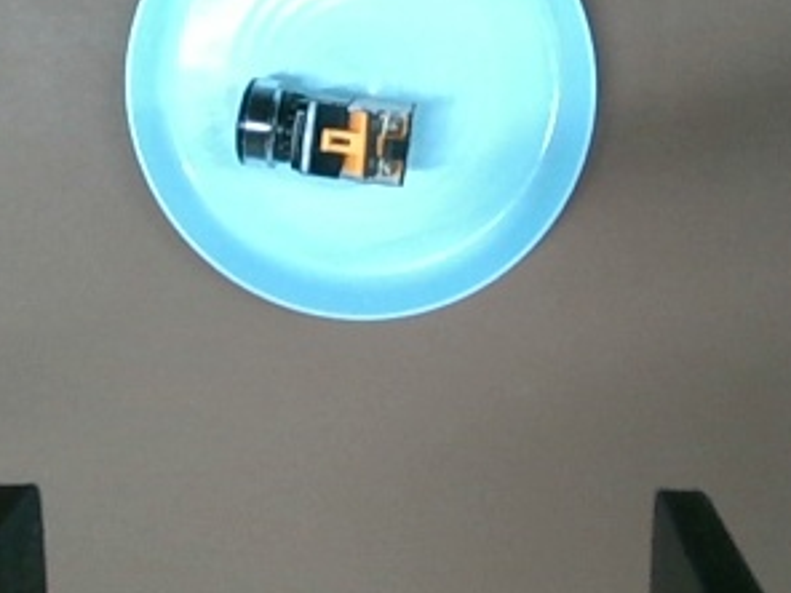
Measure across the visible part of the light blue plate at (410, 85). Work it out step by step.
Actual size ≈ 18.4 cm
Edges: (126, 85), (594, 85)
Apparent size = 594 − 126 = 468 px
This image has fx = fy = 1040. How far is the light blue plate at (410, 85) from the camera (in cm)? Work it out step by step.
Distance = focal length × actual size / apparent size = 1040 × 18.4 / 468 = 40.9 cm
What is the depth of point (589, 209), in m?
0.43
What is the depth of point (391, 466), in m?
0.45
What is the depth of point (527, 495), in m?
0.45
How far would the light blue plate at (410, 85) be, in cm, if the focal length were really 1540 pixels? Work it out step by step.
Distance = focal length × actual size / apparent size = 1540 × 18.4 / 468 = 60.5 cm
